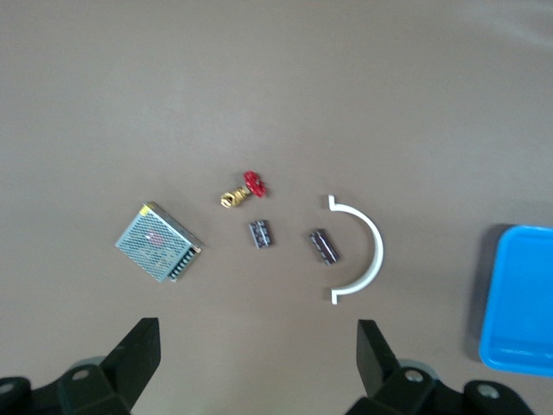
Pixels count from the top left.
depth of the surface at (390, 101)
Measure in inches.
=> The depth is 22.8 in.
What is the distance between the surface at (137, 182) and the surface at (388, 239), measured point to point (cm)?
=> Approximately 48.0 cm.
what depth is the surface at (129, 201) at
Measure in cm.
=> Somewhere near 63.9 cm.
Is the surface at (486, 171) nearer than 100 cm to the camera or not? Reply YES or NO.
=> YES.
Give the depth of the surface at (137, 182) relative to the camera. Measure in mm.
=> That's 633 mm.
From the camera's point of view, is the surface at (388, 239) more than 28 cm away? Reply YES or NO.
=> YES.
